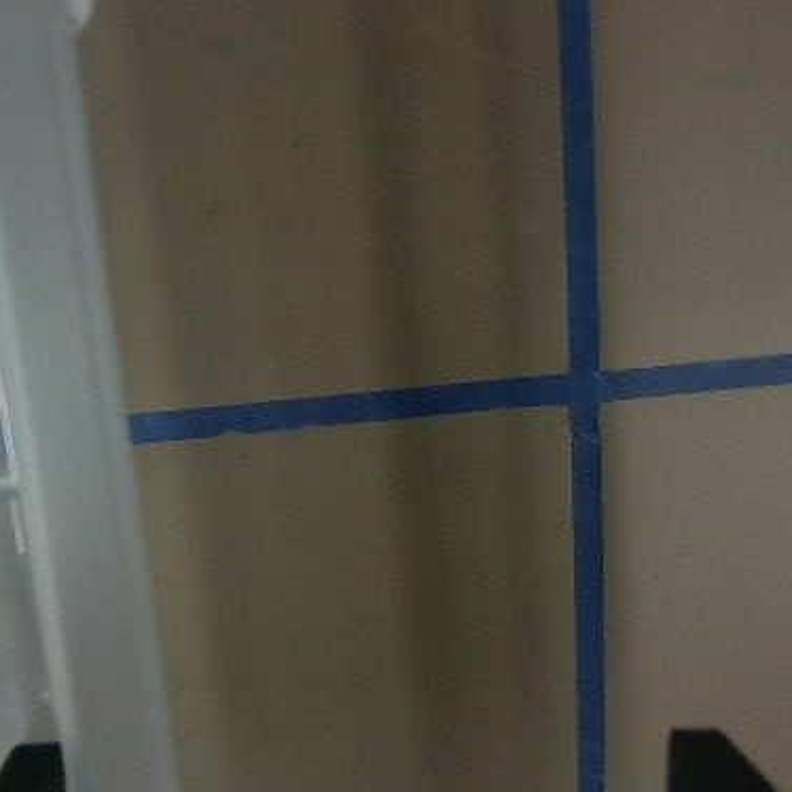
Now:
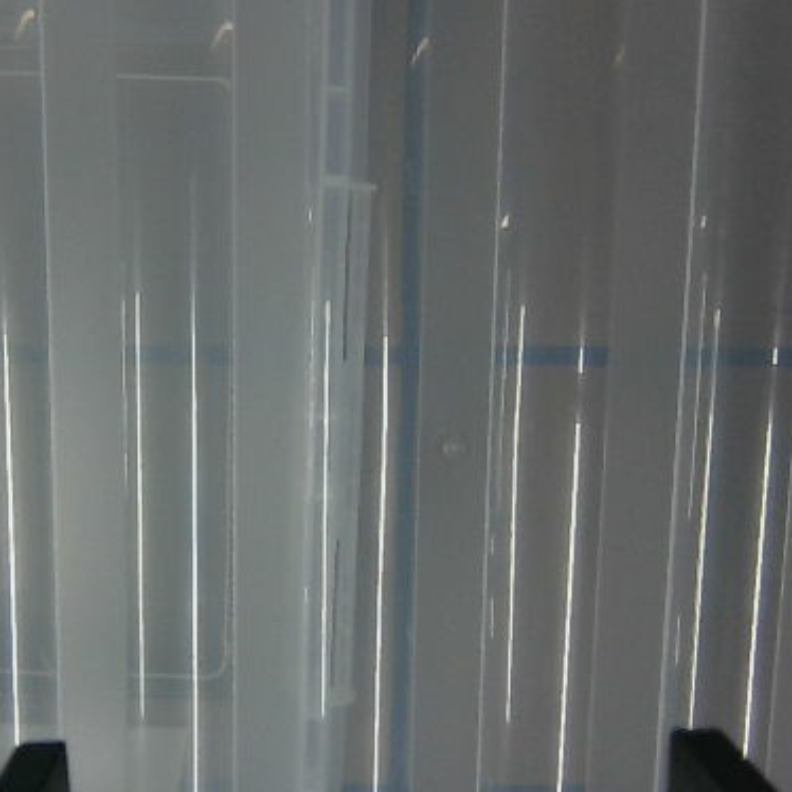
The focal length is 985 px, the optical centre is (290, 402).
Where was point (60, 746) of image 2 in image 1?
on the gripper
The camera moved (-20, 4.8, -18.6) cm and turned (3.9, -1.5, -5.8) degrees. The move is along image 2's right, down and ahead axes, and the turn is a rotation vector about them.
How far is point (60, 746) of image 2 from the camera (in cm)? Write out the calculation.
In image 1: it moves with the camera, so can't triangulate
Depth ≈ 14.5 cm
